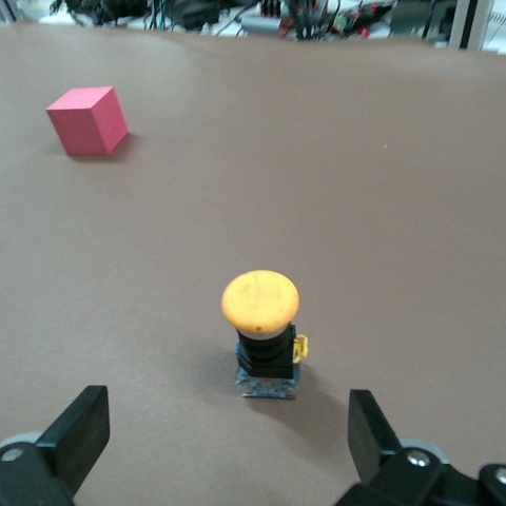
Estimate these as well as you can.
Which object lies further away from the lens, the yellow-orange cap located at (259, 300) or the red cube located at (86, 116)?
The red cube lies farther out.
Looking at the picture, what's the actual width of the yellow-orange cap located at (259, 300)? [cm]
Something like 3.4 cm.
gripper aperture needed for the red cube located at (86, 116)? [cm]
I'd say 7.9 cm.
